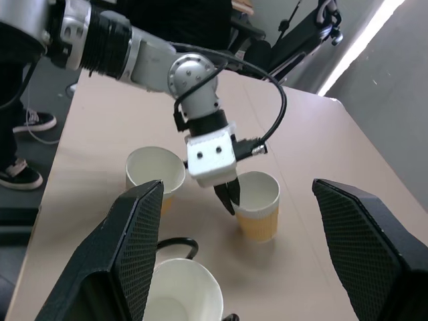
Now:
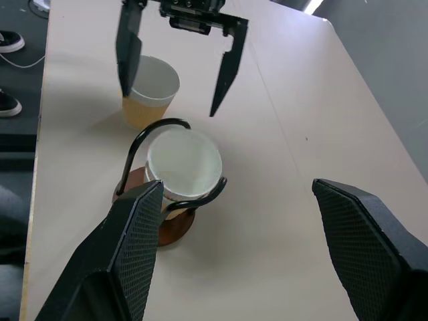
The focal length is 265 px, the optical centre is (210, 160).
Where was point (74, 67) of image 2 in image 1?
[85, 153]
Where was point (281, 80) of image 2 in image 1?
[295, 160]
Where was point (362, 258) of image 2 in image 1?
on the gripper
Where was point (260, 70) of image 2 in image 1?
[273, 151]
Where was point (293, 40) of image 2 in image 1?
[305, 120]
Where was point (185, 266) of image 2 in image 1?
out of view
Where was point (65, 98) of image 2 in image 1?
[71, 185]
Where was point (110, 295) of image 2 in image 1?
on the gripper
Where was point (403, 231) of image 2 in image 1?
on the gripper
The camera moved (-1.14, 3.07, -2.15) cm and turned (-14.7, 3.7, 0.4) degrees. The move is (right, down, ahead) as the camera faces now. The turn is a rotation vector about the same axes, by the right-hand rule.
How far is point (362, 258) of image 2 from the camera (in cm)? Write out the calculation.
Same point in image 1: it moves with the camera, so can't triangulate
Depth by eye ~ 7.2 cm
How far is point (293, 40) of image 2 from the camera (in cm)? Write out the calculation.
Same point in image 1: (305, 120)
Lens distortion: small
With the camera's turn undone = (305, 120) rotated by (14.7, -3.7, -0.4) degrees = (292, 47)
Disparity in y = 47 - 40 = 7 px, too small to triangulate
Depth by eye ~ 70.3 cm
